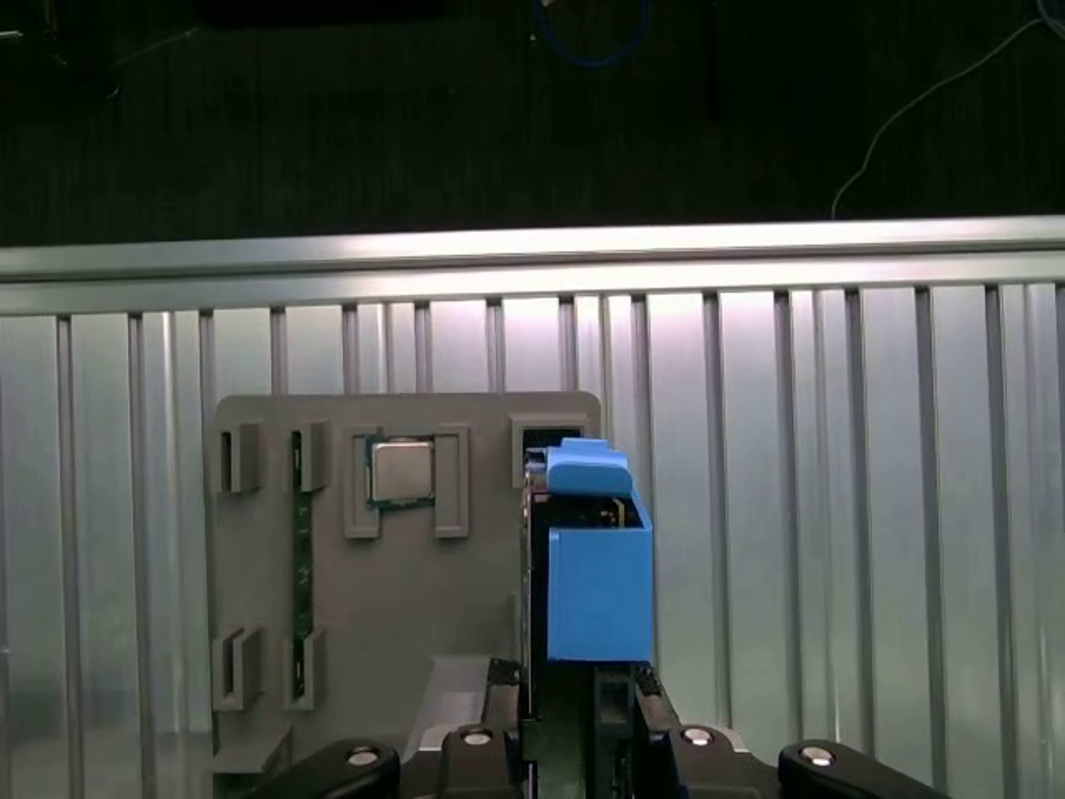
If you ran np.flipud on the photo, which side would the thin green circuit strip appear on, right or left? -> left
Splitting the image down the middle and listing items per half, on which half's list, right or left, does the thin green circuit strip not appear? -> right
